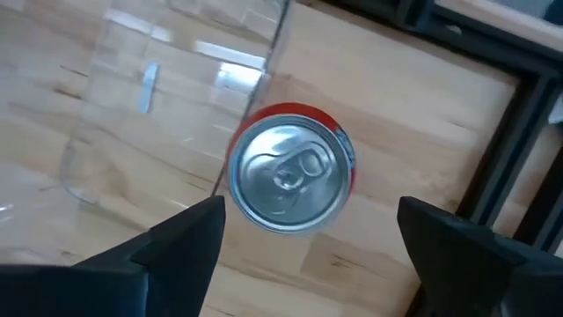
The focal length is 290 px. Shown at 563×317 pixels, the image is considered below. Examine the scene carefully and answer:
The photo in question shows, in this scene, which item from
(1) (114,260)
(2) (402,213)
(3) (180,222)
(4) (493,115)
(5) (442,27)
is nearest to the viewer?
(1) (114,260)

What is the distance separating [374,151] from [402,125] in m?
0.032

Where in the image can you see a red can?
[292, 165]

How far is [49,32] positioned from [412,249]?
322 mm

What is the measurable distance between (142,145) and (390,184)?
223 millimetres

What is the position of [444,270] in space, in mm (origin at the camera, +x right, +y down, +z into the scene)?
(46, 31, 81)

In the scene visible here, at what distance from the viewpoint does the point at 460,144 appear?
0.240m

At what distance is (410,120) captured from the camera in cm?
23.9

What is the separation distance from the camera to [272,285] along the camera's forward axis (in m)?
0.268

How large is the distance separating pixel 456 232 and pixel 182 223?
0.075 metres

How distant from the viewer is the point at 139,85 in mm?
249

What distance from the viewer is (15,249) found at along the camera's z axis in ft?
0.912

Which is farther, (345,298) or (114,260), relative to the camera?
(345,298)

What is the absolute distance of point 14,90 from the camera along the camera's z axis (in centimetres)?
25.5

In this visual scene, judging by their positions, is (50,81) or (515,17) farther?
(50,81)

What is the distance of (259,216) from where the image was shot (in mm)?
137

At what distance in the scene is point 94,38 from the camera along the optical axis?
0.803 ft

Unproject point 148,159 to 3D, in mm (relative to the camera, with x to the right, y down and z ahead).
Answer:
(-124, -2, 258)
